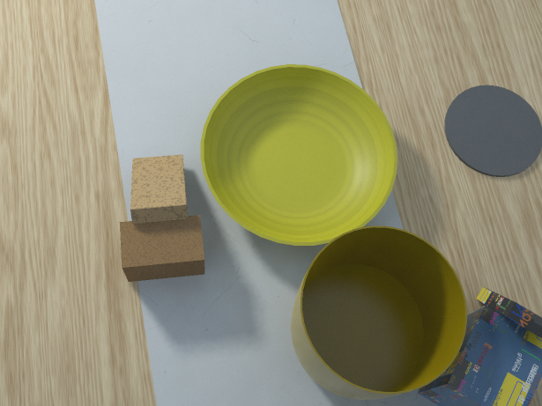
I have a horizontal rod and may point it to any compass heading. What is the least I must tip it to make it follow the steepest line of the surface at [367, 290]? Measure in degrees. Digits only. 0
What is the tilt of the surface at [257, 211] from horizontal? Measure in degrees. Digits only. 33
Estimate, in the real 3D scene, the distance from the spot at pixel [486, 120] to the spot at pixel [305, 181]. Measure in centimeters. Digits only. 20.2
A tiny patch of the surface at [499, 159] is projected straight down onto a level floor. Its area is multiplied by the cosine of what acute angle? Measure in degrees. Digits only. 0
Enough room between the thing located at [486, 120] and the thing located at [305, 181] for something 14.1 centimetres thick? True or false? false
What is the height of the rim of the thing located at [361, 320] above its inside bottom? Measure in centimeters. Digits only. 10.0
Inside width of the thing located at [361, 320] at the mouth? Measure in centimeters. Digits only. 12.6
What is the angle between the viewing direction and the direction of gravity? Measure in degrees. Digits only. 20
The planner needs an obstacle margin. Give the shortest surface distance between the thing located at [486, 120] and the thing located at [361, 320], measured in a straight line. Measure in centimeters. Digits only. 14.1
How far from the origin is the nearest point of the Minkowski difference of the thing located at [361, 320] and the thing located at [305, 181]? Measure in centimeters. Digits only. 1.2
